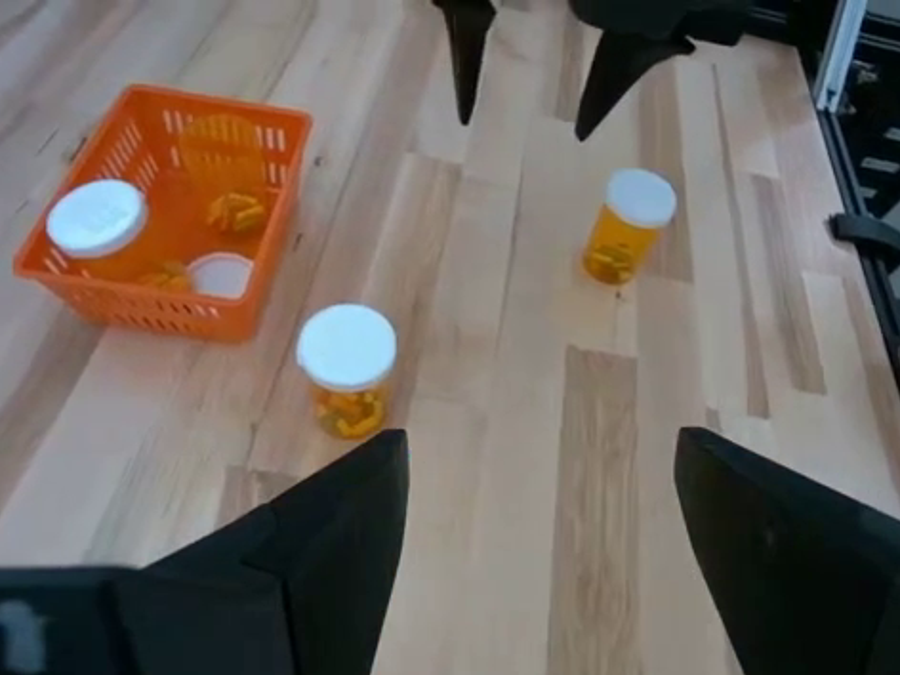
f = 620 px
From the lens, the round white cap located at <643, 201> is about 37.7 cm away.
The arm brings its fingertips to the basket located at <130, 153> by translating the gripper 23.0 cm to the left, 4.0 cm up and 29.0 cm forward.
In this camera frame, the fingers aim at the round white cap located at <643, 201> once they move up.
The pill bottle located at <346, 340> is positioned to the gripper's left.
For the fingertips to be even with the pill bottle located at <346, 340>, the arm must advance 17.5 cm.
The off-center distance of the round white cap located at <643, 201> from the gripper centerline is 8.1 cm to the right.
